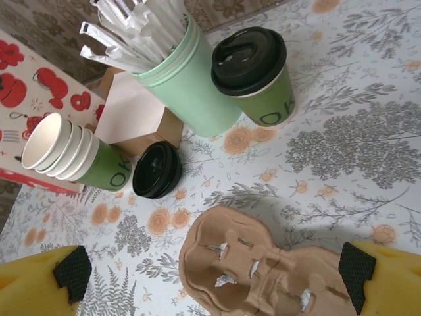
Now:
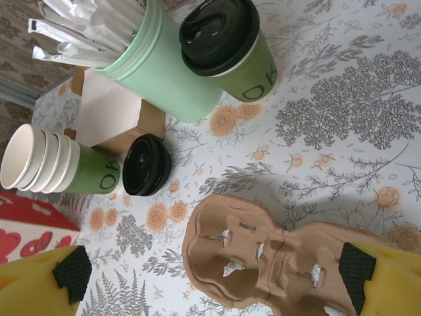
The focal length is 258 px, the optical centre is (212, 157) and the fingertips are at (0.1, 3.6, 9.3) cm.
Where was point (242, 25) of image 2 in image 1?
[270, 56]
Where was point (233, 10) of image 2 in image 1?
[264, 42]
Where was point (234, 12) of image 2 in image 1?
[265, 44]
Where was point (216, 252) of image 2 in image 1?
[211, 263]
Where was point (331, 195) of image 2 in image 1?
[330, 225]
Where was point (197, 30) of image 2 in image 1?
[228, 54]
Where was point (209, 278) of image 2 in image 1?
[202, 285]
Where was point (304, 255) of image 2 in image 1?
[296, 277]
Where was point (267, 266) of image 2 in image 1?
[259, 282]
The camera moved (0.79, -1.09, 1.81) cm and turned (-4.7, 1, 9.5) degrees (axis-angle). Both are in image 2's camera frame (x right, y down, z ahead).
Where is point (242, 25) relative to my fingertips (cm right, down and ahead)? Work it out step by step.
In image 1: (270, 56)
Lens distortion: small
With the camera's turn undone = (270, 56) rotated by (4.7, -1, -9.5) degrees = (248, 23)
Parallax in x = 248 − 242 = 6 px, too small to triangulate
Depth by eye ≈ 23.4 cm
Right of the camera = (x − centre x) × depth / focal length = (242 − 212) × 23.4 / 258 = 2.7 cm
Down from the camera = (y − centre y) × depth / focal length = (25 − 157) × 23.4 / 258 = -12.0 cm
Offset = (right, down, depth) − fingertips = (2.7, -12.0, 23.4) − (0.1, 3.6, 9.3) = (2.6, -15.6, 14.1) cm
Between the fingers? no
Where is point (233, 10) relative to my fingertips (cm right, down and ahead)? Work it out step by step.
In image 1: (264, 42)
Lens distortion: small
With the camera's turn undone = (264, 42) rotated by (4.7, -1, -9.5) degrees = (239, 9)
Parallax in x = 239 − 233 = 6 px, too small to triangulate
Depth by eye ≈ 23.9 cm
Right of the camera ≈ 2.0 cm
Down from the camera ≈ -13.8 cm
Offset = (right, down, depth) − fingertips = (2.0, -13.8, 23.9) − (0.1, 3.6, 9.3) = (1.9, -17.4, 14.6) cm
Between the fingers? no
